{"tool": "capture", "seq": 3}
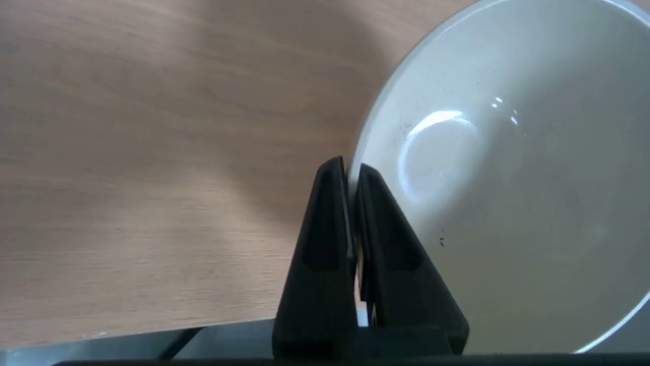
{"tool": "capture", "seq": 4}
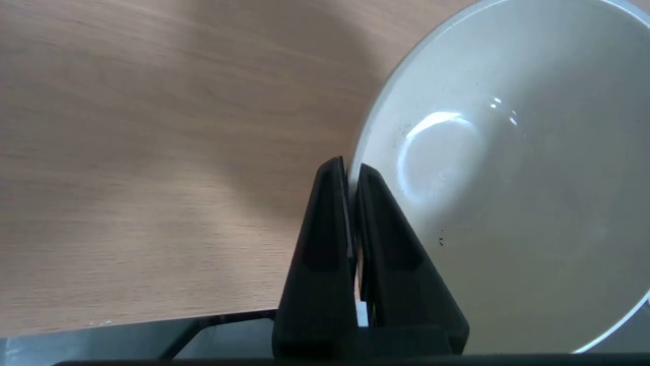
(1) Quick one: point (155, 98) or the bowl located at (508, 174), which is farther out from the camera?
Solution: bowl located at (508, 174)
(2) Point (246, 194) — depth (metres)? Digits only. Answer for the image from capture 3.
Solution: 0.163
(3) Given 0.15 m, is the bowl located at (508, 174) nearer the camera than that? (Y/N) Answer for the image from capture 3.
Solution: N
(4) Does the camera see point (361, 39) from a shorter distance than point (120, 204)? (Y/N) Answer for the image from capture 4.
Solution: N
